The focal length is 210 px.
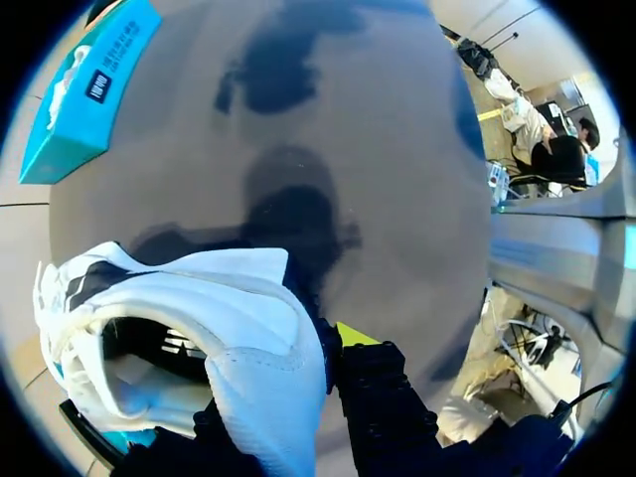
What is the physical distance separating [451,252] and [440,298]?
2.76 inches

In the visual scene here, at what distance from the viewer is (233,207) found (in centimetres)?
22.8

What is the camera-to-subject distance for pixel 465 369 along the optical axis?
1261 millimetres

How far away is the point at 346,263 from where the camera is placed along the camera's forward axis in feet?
0.813

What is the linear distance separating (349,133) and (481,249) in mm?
275

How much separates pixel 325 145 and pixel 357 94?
3.60 inches

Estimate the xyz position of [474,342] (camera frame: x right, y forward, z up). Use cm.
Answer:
(130.9, 122.9, -82.0)

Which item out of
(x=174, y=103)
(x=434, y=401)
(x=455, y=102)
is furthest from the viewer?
(x=434, y=401)

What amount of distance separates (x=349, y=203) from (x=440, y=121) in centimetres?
20.2

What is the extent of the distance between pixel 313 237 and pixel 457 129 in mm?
284

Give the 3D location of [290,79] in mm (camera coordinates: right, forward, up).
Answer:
(-34, 213, 216)

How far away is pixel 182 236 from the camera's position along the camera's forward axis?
0.225 meters

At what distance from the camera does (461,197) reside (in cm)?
25.3

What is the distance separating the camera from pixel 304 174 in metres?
0.231

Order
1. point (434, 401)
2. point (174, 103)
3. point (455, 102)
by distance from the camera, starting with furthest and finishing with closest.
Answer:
point (434, 401) → point (455, 102) → point (174, 103)

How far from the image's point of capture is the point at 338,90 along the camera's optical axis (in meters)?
0.220

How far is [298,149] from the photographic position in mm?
227

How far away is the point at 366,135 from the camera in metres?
0.231

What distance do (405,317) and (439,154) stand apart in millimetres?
237

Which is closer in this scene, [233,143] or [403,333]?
[233,143]

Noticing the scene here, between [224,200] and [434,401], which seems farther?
[434,401]

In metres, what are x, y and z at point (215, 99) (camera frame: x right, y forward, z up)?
(-0.134, 0.207, 0.190)

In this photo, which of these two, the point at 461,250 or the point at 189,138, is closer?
the point at 189,138
